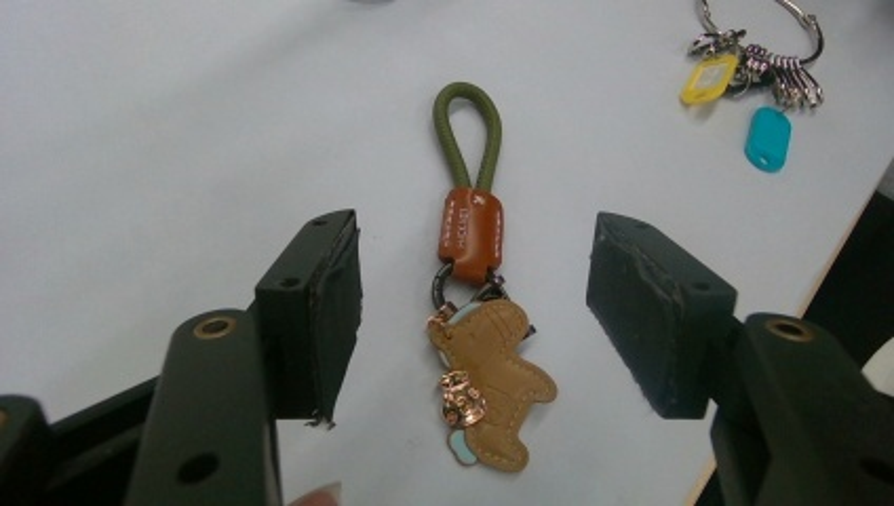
From the lens, the teal tag at (770, 127) is about 9.9 inches away.
Measured across, the teal tag at (770, 127) comes to 0.8 inches.
The estimated depth of the yellow tag at (715, 68) from the camera is 10.3 inches.
